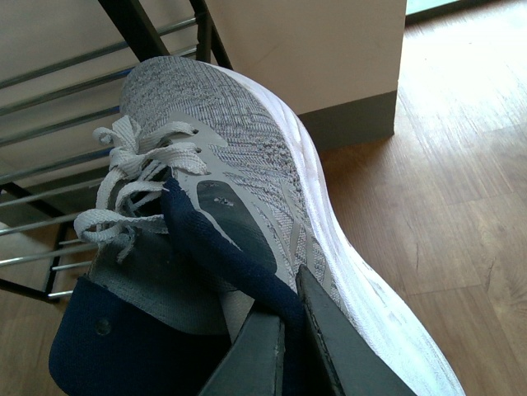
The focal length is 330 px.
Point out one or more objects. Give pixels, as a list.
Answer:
- rack post [136, 28]

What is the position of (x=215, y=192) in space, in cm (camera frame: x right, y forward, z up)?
(-1.6, 11.2, 0.3)

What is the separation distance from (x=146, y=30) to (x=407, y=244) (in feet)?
1.750

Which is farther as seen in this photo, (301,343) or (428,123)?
(428,123)

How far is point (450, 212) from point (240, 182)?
23.75 inches

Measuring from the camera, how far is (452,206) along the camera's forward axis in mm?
614

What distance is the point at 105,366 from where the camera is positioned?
0.103m

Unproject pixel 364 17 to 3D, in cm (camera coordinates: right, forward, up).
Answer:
(15.2, 49.3, 27.9)

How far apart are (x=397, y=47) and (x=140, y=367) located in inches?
23.43

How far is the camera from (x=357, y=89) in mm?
594

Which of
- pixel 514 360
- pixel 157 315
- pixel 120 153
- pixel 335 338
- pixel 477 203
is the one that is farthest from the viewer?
pixel 477 203

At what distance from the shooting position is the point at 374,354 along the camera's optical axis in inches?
2.56

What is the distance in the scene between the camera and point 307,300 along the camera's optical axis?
0.079m

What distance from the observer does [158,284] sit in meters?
0.115

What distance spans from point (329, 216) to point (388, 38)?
49.0cm

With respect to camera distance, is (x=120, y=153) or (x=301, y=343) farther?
(x=120, y=153)

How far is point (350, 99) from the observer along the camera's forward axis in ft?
1.980

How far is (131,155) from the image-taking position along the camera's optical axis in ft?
0.469
